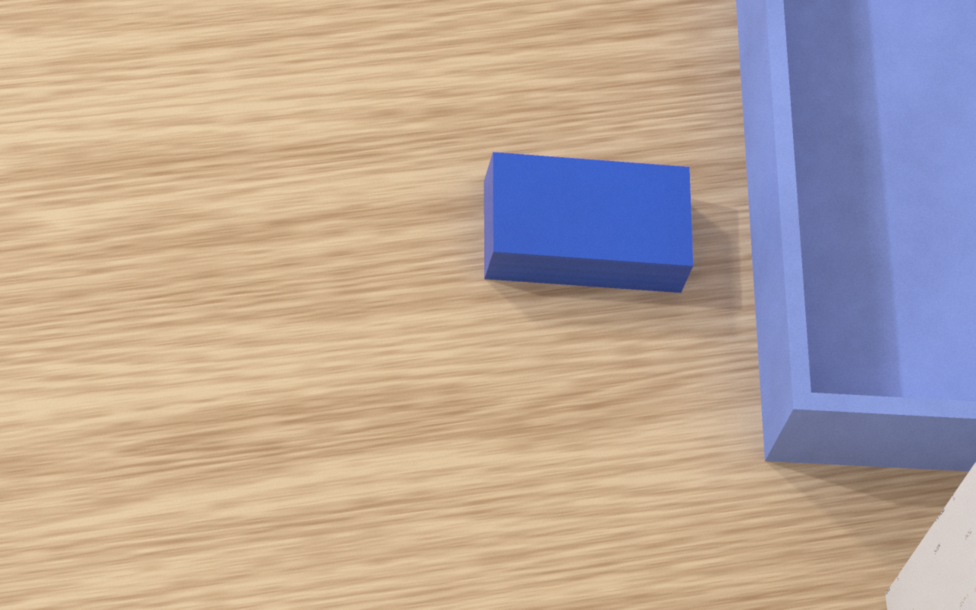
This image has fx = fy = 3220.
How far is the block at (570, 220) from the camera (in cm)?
119.8
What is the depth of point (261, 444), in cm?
114.1
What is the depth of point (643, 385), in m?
1.175
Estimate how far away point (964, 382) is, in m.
1.193
